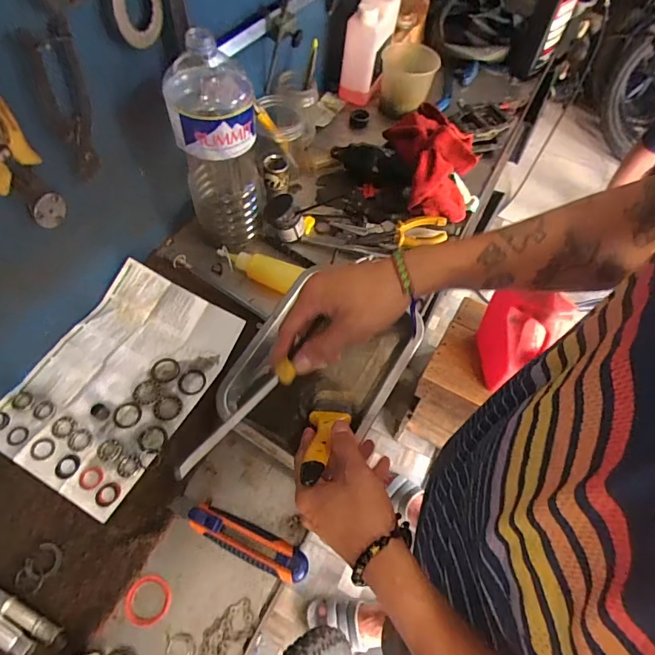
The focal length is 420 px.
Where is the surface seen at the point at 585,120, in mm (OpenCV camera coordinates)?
(1379, -1106, 2268)

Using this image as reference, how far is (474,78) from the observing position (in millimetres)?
1021

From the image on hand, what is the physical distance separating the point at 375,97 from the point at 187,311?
64.2 cm

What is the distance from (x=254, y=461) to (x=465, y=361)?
796 mm

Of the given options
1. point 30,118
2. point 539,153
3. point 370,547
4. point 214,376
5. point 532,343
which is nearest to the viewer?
point 370,547

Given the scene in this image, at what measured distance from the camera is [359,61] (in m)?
0.85

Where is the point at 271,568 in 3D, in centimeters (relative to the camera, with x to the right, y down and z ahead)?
(-5.9, 25.3, 44.5)

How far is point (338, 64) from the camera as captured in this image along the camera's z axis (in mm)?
879

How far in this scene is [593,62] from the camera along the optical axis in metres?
2.19

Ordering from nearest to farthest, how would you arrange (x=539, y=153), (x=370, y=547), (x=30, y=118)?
1. (x=370, y=547)
2. (x=30, y=118)
3. (x=539, y=153)

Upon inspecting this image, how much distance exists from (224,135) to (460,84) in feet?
2.49

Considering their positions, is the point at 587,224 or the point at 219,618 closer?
the point at 587,224

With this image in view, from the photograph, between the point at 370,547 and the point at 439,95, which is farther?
the point at 439,95

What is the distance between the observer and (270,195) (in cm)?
73.3

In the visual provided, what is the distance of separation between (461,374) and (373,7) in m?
0.85

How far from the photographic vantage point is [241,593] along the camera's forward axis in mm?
464

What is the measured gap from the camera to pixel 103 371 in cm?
56.9

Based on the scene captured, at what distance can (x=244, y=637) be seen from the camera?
0.44m

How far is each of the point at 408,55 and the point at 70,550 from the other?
1.00m

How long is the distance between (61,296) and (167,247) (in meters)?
0.18

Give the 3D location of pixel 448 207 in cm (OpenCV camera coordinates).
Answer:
(20.1, -20.0, 70.6)

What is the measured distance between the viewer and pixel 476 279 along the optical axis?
371mm

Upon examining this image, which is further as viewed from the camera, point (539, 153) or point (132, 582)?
point (539, 153)
